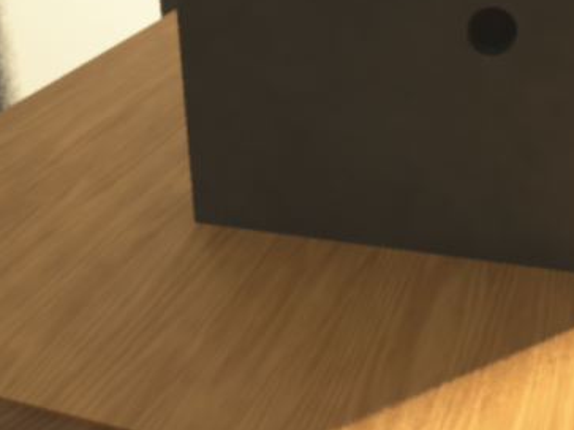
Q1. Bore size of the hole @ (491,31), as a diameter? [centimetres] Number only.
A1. 1.8

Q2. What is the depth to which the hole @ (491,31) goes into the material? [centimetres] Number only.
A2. 1.1

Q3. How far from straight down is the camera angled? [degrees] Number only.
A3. 61

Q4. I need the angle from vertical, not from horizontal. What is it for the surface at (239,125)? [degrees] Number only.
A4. 0

